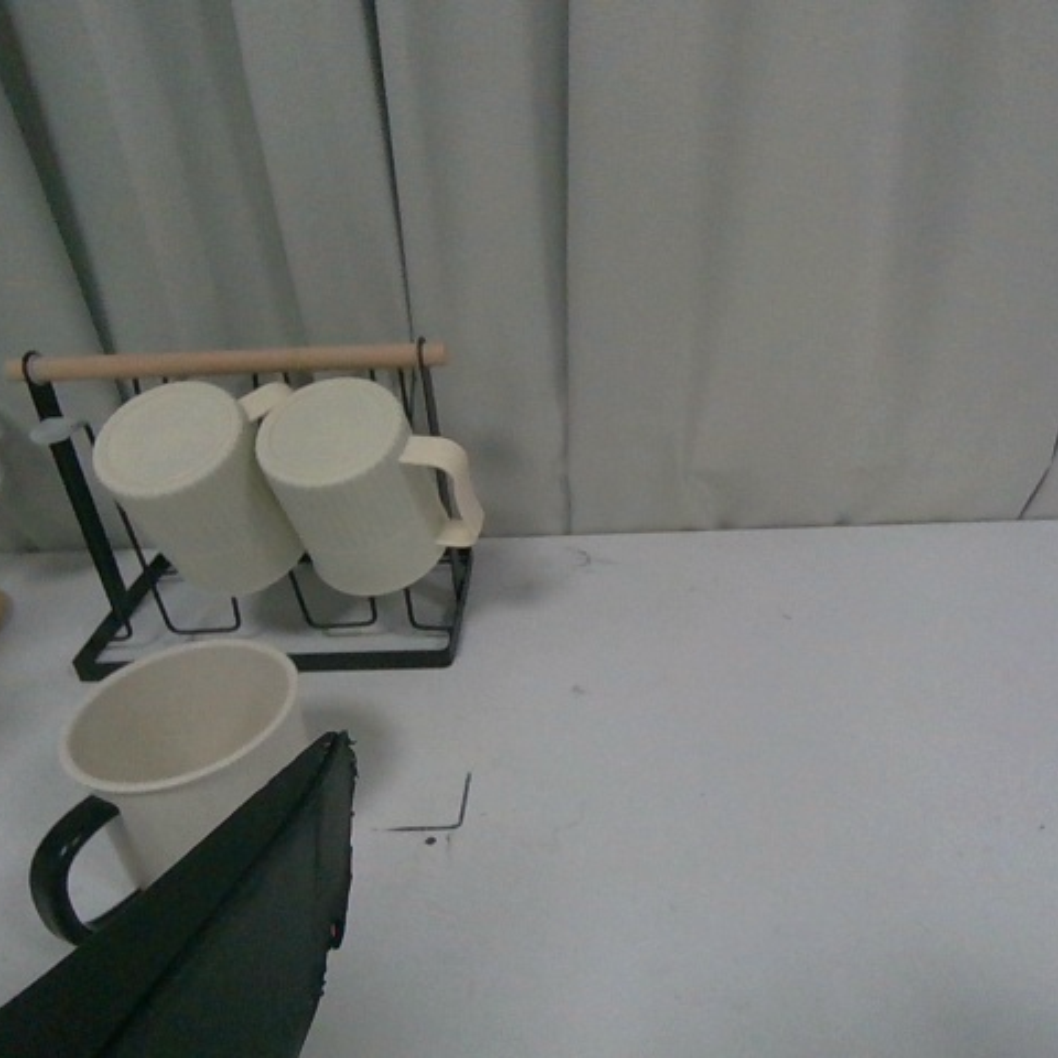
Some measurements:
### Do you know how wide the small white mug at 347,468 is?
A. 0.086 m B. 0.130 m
A

